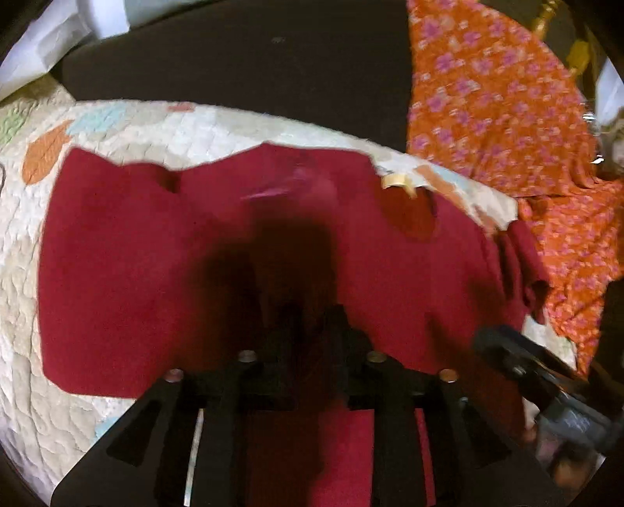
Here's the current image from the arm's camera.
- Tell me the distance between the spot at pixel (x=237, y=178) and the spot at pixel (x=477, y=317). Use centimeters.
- Roughly 26.3 cm in a straight line.
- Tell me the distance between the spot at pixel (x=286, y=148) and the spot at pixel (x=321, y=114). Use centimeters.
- Roughly 14.9 cm in a straight line.
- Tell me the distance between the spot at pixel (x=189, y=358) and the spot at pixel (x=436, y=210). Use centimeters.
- Roughly 27.8 cm in a straight line.
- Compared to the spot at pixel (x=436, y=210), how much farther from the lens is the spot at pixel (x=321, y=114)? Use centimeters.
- About 5.3 cm.
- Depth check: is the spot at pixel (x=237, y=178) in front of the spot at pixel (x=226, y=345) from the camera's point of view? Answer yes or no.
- no
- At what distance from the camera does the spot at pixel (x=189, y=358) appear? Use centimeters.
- Estimated at 10.6 cm.
